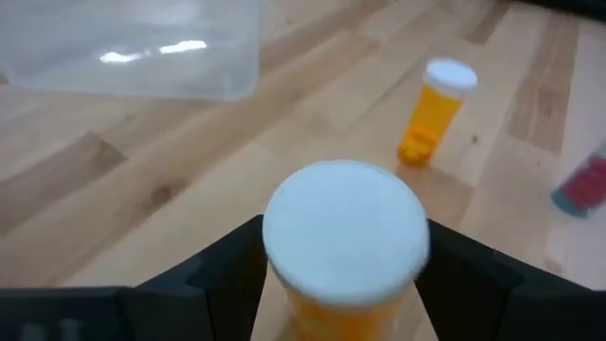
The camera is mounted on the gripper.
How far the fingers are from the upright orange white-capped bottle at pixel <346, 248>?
1.2 inches.

